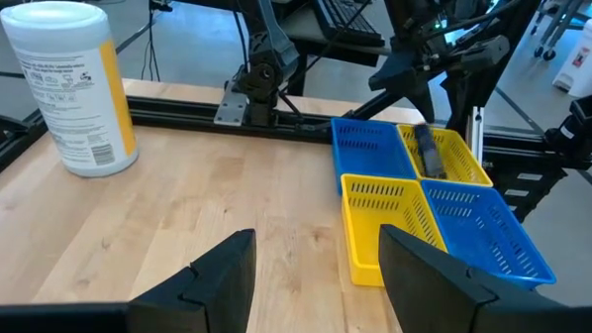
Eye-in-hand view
[request] Would a 0.63 metres advance of the TCP along its approach vector fall short of the yellow basket @ column 383, row 200?
[reply] no
[request] Does reaching the yellow basket @ column 383, row 200 mean moving the hand left or right?
[reply] right
